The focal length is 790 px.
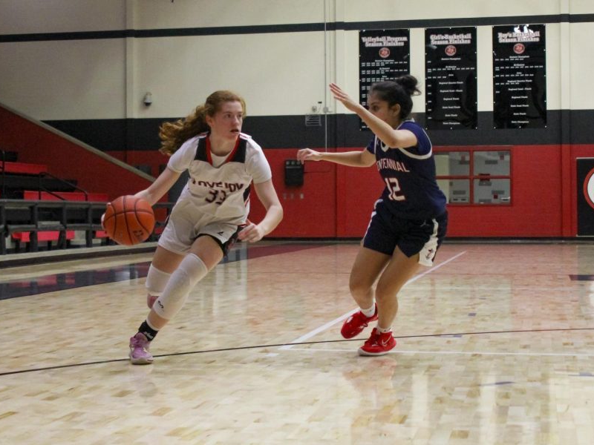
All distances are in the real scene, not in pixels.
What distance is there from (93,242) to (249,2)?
6.47 m

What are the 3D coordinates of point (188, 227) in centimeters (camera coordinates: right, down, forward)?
(-55, 2, 405)

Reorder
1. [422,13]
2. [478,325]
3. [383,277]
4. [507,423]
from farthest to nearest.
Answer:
[422,13] → [478,325] → [383,277] → [507,423]

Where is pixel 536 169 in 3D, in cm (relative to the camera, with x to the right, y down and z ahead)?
(499, -111, 1645)

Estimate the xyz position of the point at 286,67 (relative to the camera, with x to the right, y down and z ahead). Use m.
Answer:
(-0.22, -3.35, 17.13)

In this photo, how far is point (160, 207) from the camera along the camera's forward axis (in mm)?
14924

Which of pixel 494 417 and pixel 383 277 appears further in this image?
pixel 383 277

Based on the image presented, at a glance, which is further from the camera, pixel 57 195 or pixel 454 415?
pixel 57 195

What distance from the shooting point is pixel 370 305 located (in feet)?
14.1

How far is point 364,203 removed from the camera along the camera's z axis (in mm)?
16944

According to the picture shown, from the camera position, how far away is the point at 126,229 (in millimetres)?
3947

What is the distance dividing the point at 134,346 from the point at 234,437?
1424 millimetres

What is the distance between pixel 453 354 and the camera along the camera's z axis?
13.3 ft

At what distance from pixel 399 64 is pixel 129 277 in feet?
32.7

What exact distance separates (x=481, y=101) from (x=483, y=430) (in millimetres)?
14686

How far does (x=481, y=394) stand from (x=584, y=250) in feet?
36.8

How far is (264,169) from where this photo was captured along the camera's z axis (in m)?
3.92

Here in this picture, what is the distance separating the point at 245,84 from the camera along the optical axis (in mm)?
17352

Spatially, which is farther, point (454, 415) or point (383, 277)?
point (383, 277)

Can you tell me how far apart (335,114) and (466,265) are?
738 centimetres

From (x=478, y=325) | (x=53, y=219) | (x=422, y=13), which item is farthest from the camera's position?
(x=422, y=13)

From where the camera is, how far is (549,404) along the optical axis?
295 centimetres

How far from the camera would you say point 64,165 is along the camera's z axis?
1590 cm
